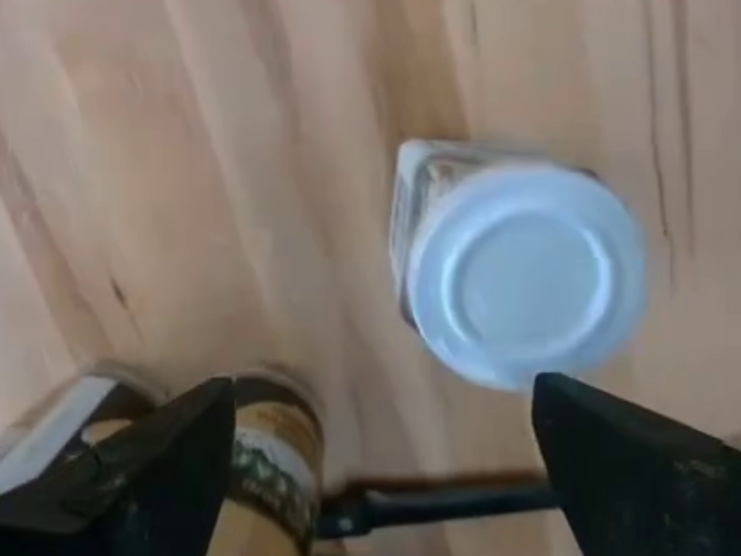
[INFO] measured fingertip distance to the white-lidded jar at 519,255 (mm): 38
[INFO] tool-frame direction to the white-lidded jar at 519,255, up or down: up
